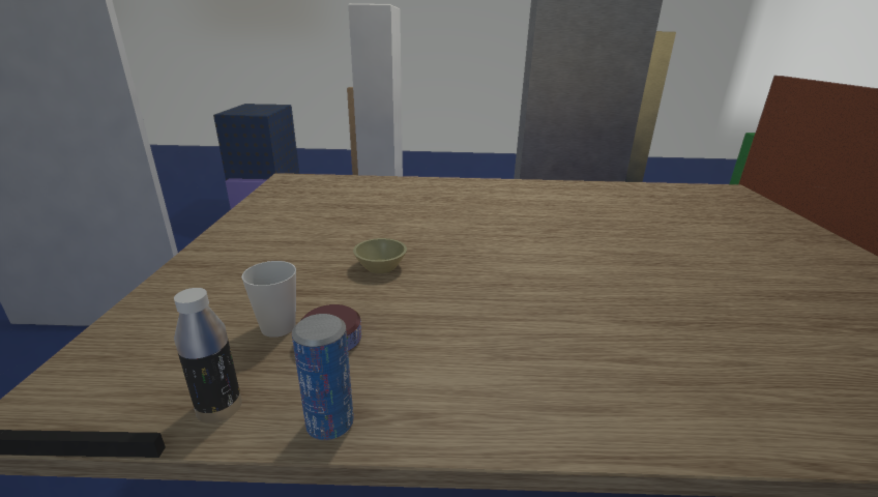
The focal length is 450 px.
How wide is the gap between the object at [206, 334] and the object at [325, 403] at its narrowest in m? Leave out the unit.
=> 0.086
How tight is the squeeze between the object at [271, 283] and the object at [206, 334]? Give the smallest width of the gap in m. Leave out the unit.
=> 0.099
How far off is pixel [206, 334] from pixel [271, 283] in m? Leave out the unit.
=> 0.209
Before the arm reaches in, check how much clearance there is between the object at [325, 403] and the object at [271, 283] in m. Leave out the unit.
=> 0.153
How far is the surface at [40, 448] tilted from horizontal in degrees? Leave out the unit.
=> 90
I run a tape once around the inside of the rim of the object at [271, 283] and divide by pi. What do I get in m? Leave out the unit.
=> 0.069
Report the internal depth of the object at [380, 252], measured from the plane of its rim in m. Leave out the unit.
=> 0.034
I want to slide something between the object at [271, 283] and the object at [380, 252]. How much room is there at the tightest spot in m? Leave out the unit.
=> 0.156
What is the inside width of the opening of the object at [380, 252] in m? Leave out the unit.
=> 0.089
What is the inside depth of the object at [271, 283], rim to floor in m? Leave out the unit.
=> 0.085
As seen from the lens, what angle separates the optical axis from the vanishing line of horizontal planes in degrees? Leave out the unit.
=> 26
